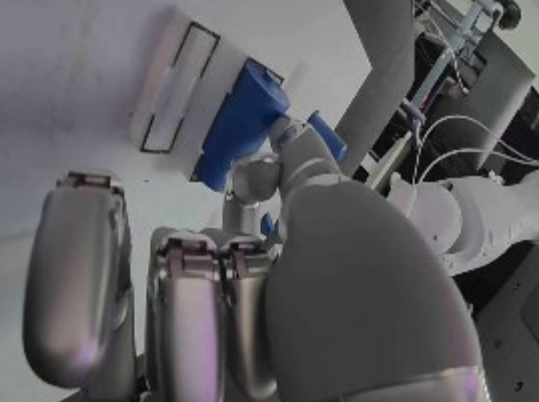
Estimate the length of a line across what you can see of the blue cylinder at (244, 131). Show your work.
True span ≈ 2.6 cm
Edge pixels: (216, 115), (261, 141)
Span in pixels = √((261 - 216)² + (141 - 115)²) = 52 px
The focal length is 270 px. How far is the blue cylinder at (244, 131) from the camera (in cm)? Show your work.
Distance from the camera = focal length · true span / span in pixels = 270 · 2.6 / 52 = 13.5 cm
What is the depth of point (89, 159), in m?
0.11
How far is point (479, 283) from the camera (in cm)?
263.6
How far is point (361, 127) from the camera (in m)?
0.47
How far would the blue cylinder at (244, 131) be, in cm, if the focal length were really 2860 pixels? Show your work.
Distance from the camera = focal length · true span / span in pixels = 2860 · 2.6 / 52 = 143.0 cm
